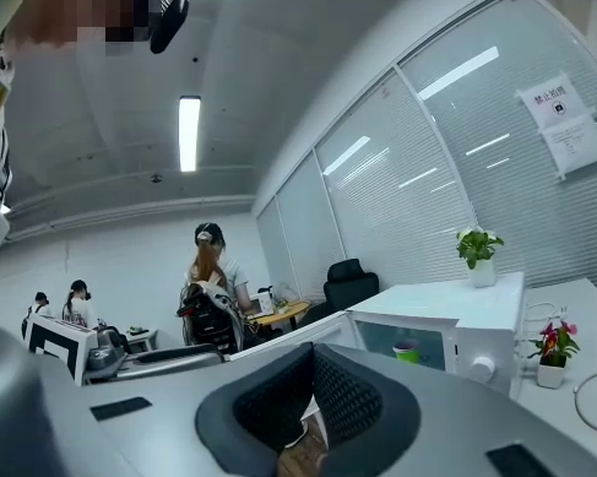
Q1. Tell me which of the spot at pixel (x=400, y=101) and the spot at pixel (x=363, y=96) is more distant from the lens.
[1] the spot at pixel (x=400, y=101)
[2] the spot at pixel (x=363, y=96)
A1. 2

Q2. The spot at pixel (x=311, y=314) or the spot at pixel (x=199, y=136), which one's closer?
[1] the spot at pixel (x=311, y=314)
[2] the spot at pixel (x=199, y=136)
A2. 1

Q3. distance from camera to the spot at pixel (x=146, y=160)?
[1] 17.0 feet
[2] 9.6 feet
[3] 5.4 feet
A3. 2

Q4. How far is the spot at pixel (x=150, y=191) from me, looking through this camera?
[1] 4.8 feet
[2] 10.5 feet
[3] 2.2 feet
A4. 2

Q5. Now find how far the spot at pixel (x=150, y=191) is from the spot at pixel (x=363, y=96).
[1] 22.0 feet
[2] 13.3 feet
[3] 36.5 feet
A5. 2

Q6. Is the spot at pixel (x=354, y=291) less than 2 feet from the camera?
[1] No
[2] Yes
A6. 1

